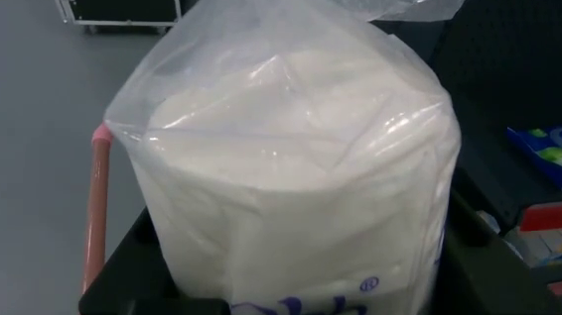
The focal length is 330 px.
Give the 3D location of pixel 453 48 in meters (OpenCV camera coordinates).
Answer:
(0.322, -0.204, 0.619)

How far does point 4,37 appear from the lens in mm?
2046

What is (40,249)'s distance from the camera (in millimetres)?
1265

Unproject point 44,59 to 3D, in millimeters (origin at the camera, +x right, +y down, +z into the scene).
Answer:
(-1411, -584, 1953)

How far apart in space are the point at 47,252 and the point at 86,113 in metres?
0.767

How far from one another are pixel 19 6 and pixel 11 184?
157.2 centimetres

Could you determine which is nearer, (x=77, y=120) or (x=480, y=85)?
(x=480, y=85)

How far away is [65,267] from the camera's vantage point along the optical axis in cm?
123.1

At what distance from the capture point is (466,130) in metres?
0.580

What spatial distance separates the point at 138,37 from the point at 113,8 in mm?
214

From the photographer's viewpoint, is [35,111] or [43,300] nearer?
[43,300]

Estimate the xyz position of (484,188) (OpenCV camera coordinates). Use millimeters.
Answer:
(326, 50, 530)

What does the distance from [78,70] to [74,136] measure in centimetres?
53.1

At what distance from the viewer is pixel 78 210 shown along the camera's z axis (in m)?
1.381

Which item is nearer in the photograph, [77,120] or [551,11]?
[551,11]

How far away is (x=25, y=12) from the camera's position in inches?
87.87

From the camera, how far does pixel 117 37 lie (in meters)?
2.186

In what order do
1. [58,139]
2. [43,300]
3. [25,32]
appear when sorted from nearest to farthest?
[43,300] → [58,139] → [25,32]

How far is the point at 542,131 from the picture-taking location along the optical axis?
21.07 inches

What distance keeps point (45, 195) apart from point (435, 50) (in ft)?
5.140

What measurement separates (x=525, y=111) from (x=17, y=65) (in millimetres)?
2401

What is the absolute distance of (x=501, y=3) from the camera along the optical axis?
0.574 metres

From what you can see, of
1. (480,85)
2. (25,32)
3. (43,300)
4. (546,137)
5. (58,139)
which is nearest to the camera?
(546,137)
